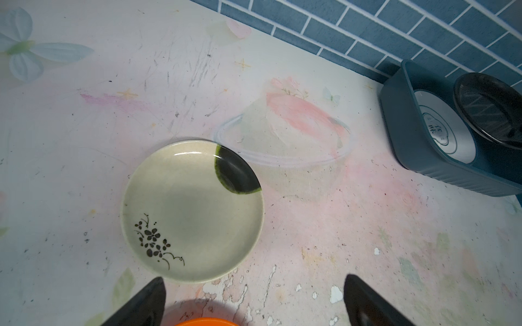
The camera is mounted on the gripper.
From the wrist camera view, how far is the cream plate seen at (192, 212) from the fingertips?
14 centimetres.
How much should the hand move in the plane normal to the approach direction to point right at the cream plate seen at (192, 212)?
Left 7 centimetres and down 4 centimetres.
